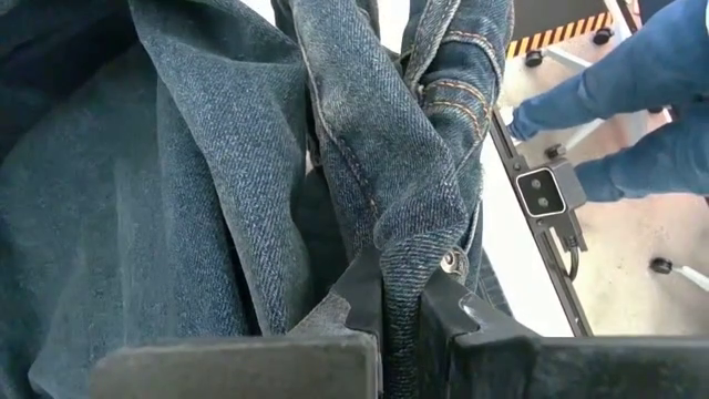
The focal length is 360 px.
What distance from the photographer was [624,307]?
137.0 cm

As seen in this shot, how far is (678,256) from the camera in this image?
1.47 metres

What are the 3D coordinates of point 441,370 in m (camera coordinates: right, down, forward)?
(0.015, 0.029, 0.062)

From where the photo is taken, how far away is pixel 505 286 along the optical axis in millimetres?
348

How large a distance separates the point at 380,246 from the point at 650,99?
3.205 ft

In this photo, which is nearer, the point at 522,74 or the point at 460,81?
the point at 460,81

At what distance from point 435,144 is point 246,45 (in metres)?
0.11

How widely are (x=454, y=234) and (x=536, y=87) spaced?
1.52 m

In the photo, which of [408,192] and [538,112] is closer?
[408,192]

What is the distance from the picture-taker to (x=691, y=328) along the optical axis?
143.9cm

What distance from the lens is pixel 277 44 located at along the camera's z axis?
15.7 centimetres

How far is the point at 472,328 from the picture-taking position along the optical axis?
0.196 ft

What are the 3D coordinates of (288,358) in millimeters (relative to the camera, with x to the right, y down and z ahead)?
(-7, 15, 35)

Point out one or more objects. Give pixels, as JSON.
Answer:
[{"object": "metal rivet", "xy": [449, 263]}]

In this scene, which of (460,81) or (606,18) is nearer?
(460,81)

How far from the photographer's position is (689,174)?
74.4 centimetres

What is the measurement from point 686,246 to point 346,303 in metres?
1.99

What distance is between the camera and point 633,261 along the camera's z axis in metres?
1.41
